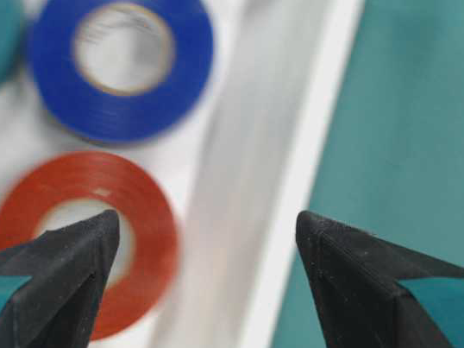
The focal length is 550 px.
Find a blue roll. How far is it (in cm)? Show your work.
Location: (104, 113)
Edge pixels: (33, 71), (209, 71)
Apparent size = 209 - 33 = 176 px
Actual size ≈ 6.8 cm
Depth = focal length * actual size / apparent size = 550 * 6.8 / 176 = 21.2 cm
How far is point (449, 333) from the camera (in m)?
0.086
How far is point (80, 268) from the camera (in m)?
0.134
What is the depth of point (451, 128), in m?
0.238
